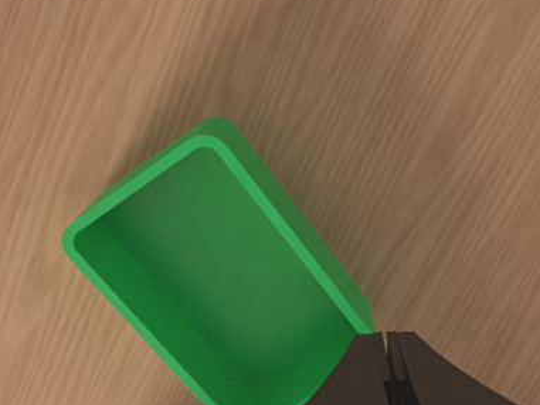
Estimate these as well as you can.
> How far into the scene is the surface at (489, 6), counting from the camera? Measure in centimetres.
Approximately 25.4 cm
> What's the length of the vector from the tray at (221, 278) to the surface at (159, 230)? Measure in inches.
Approximately 1.4 in
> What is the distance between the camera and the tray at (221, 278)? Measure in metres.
Approximately 0.296 m
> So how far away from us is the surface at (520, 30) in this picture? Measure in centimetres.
Approximately 25.6 cm
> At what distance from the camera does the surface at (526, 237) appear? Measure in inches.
Approximately 11.3 in
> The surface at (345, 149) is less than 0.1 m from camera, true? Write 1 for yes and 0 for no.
0
